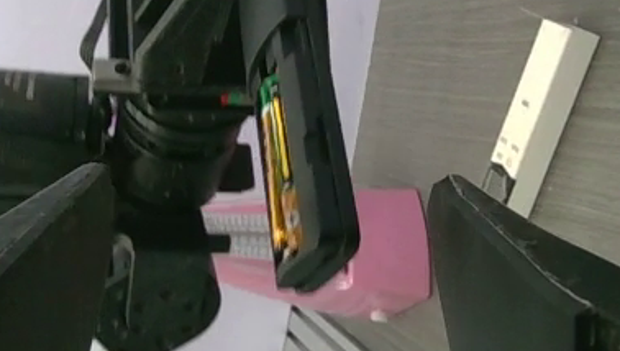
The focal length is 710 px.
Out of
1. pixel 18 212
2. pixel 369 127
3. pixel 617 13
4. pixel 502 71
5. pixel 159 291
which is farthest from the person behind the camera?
pixel 369 127

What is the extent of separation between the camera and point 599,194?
1.379ft

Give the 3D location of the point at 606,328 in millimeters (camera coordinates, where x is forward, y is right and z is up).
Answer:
(75, 30, -15)

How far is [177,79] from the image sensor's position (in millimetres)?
225

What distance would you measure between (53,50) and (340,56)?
300mm

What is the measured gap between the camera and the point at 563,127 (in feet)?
1.48

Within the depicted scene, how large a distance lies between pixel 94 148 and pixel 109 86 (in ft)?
0.28

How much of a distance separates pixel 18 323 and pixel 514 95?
17.69 inches

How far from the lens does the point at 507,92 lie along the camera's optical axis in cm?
51.0

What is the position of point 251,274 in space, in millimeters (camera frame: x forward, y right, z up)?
(561, -46, -76)

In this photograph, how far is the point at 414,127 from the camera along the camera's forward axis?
0.62 m

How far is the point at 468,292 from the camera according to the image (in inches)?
4.89

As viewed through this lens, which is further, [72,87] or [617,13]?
[617,13]

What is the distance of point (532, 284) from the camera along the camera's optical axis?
0.09 meters

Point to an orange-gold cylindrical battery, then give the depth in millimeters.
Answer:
(281,171), 164 millimeters

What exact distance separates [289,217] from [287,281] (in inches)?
0.60

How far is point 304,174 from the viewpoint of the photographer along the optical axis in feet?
0.51

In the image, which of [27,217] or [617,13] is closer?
[27,217]
